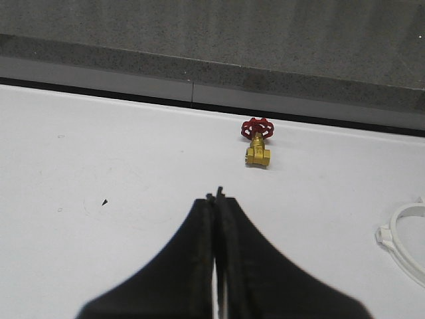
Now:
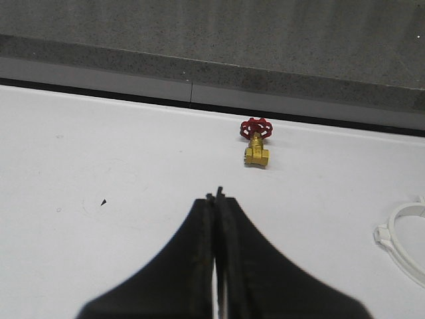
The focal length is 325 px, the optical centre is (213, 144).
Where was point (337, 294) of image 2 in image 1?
on the gripper
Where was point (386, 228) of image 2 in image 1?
[387, 228]
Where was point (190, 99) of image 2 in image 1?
[191, 99]
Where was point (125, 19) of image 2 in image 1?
[127, 19]
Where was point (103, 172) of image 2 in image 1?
[104, 172]
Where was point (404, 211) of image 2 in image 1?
[406, 211]
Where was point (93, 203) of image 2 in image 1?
[94, 203]
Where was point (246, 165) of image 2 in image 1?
[247, 165]
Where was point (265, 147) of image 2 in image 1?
[266, 147]
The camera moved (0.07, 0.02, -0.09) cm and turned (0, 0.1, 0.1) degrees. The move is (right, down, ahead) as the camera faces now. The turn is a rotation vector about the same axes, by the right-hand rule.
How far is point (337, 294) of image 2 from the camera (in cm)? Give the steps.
Same point in image 1: it moves with the camera, so can't triangulate
Depth ≈ 6.1 cm
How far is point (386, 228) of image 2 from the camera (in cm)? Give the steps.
Same point in image 1: (387, 228)
Lens distortion: small
With the camera's turn undone = (387, 228) rotated by (0, -0.1, -0.1) degrees = (386, 228)
Shift in x = 386 − 386 = 0 px, too small to triangulate
Depth ≈ 41.3 cm
